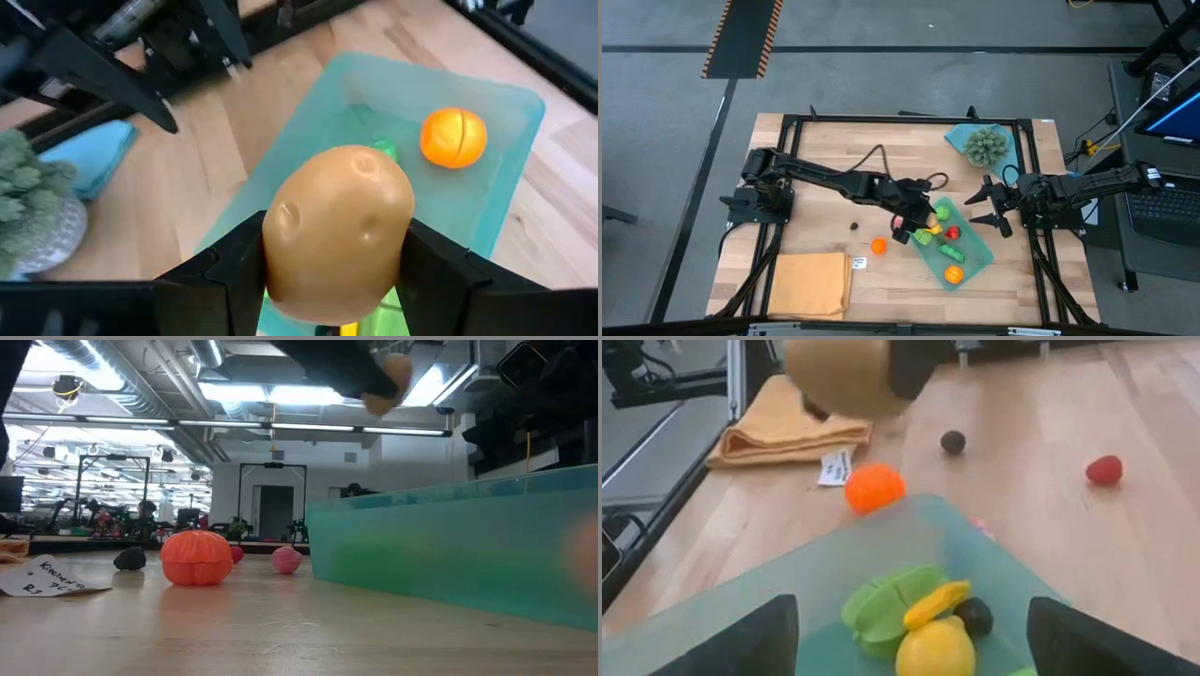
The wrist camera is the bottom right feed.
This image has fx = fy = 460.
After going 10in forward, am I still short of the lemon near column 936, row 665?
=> No
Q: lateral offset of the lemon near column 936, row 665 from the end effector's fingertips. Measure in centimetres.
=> Right: 2.1cm
